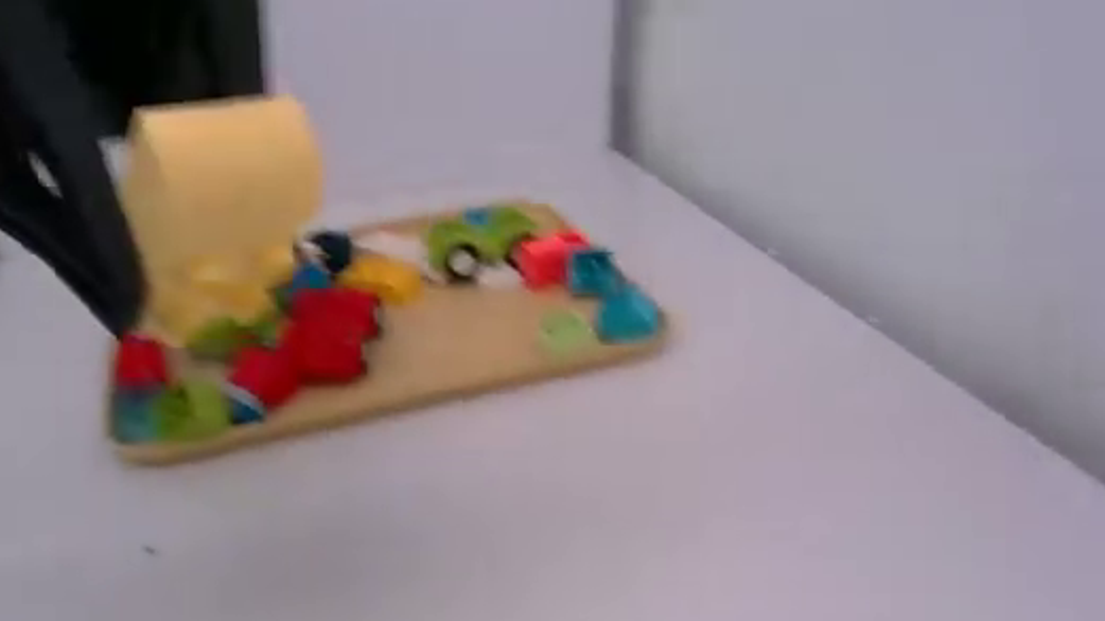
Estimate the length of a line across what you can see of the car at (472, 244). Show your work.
Physical span ≈ 8.9 cm
Opposite edges: (429, 261), (532, 221)
Apparent span = √((532 - 429)² + (261 - 221)²) = 110 px
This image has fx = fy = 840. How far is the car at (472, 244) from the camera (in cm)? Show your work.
Depth = focal length × physical span / apparent span = 840 × 8.9 / 110 = 68.0 cm
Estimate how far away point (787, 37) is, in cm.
61.7
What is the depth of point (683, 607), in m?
0.382
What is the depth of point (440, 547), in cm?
42.4
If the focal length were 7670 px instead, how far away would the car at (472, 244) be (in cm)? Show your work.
Depth = focal length × physical span / apparent span = 7670 × 8.9 / 110 = 620.6 cm
